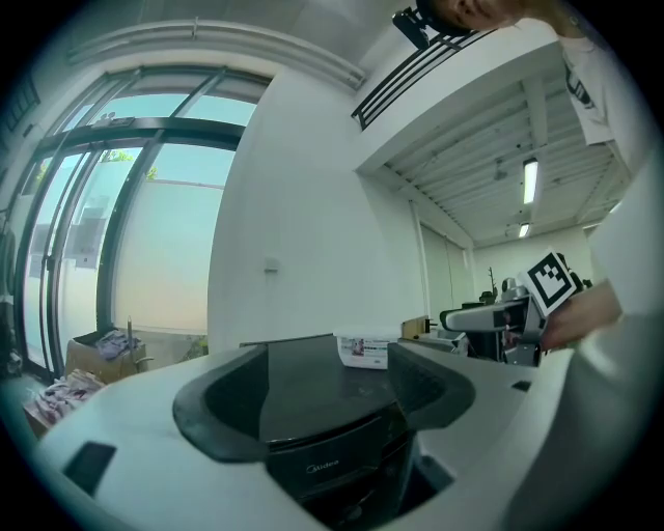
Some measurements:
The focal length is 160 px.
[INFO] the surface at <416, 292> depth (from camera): 1.8m
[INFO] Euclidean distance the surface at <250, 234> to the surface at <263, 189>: 0.4m
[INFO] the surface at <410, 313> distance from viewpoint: 1.7m
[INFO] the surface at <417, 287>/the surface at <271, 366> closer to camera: the surface at <271, 366>
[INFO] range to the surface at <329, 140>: 1.4m
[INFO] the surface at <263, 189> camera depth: 1.0m
